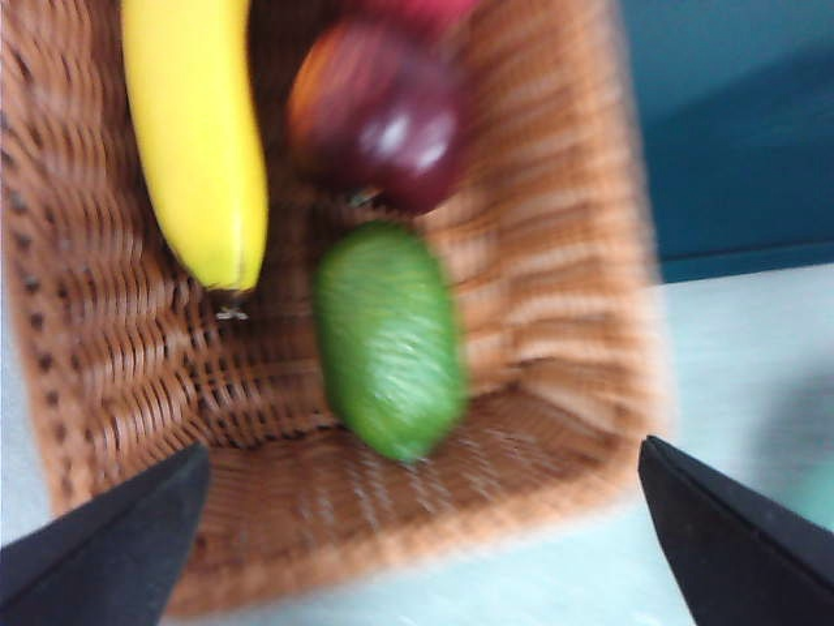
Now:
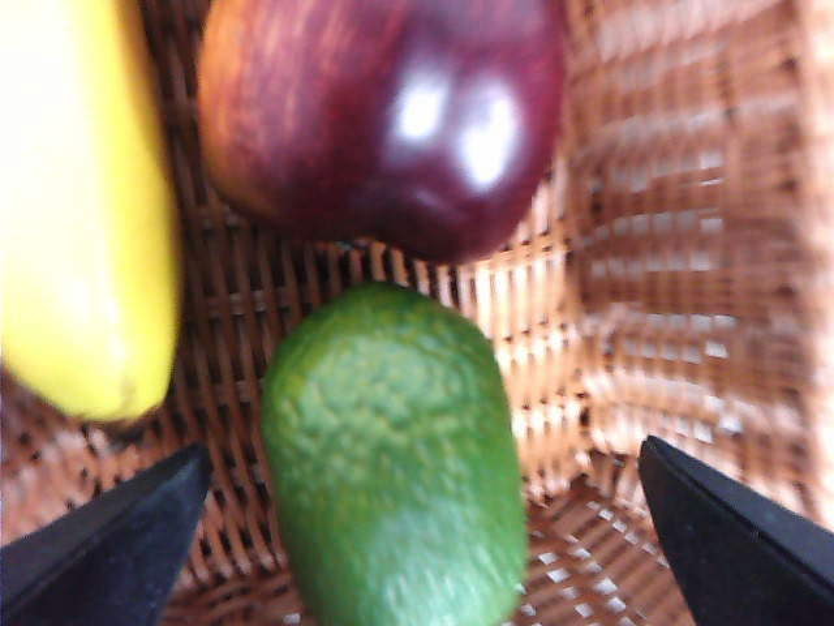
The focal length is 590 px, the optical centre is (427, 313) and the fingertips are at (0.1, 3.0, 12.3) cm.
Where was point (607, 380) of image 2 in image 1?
[528, 307]
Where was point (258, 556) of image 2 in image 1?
[297, 424]
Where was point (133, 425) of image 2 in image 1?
[237, 298]
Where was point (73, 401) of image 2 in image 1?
[211, 275]
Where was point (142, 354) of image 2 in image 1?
[248, 251]
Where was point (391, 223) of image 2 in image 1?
[382, 181]
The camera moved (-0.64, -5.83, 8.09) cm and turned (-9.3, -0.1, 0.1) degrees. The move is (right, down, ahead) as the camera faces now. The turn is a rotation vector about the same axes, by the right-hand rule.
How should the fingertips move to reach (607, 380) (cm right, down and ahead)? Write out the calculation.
Match in image 1: (528, 307)
Lens distortion: small
With the camera's turn undone = (528, 307) rotated by (9.3, 0.1, -0.1) degrees = (530, 210)
Disparity in y = 210 − 380 = -170 px
Pixels from centre = 210 − 313 = -103 px
Depth = (focal length × move down − pixels from centre × move ahead) ÷ disparity = (590 × (-5.83) − (-103) × 8.09) ÷ (-170) = (-3439.7 − (-833.27)) ÷ (-170) = -2606.43 ÷ (-170) = 15.3 cm
Right of the camera = (x − centre x) × depth ÷ focal length = (607 − 427) × 15.3 ÷ 590 = 4.7 cm
Down from the camera = (y − centre y) × depth ÷ focal length = (380 − 313) × 15.3 ÷ 590 = 1.7 cm
Offset = (right, down, depth) − fingertips = (4.7, 1.7, 15.3) − (0.1, 3.0, 12.3) = (4.6, -1.3, 3.0) cm
Between the fingers? no
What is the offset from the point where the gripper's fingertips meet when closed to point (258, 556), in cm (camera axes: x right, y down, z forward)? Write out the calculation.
Match in image 1: (297, 424)
Lens distortion: small
With the camera's turn undone = (297, 424) rotated by (9.3, 0.1, -0.1) degrees = (300, 327)
Disparity in y = 327 − 556 = -229 px
Pixels from centre = 327 − 313 = 14 px
Depth = (focal length × move down − pixels from centre × move ahead) ÷ disparity = (590 × (-5.83) − 14 × 8.09) ÷ (-229) = (-3439.7 − 113.26) ÷ (-229) = -3552.96 ÷ (-229) = 15.5 cm
Right of the camera = (x − centre x) × depth ÷ focal length = (258 − 427) × 15.5 ÷ 590 = -4.4 cm
Down from the camera = (y − centre y) × depth ÷ focal length = (556 − 313) × 15.5 ÷ 590 = 6.4 cm
Offset = (right, down, depth) − fingertips = (-4.4, 6.4, 15.5) − (0.1, 3.0, 12.3) = (-4.5, 3.4, 3.2) cm
Between the fingers? no
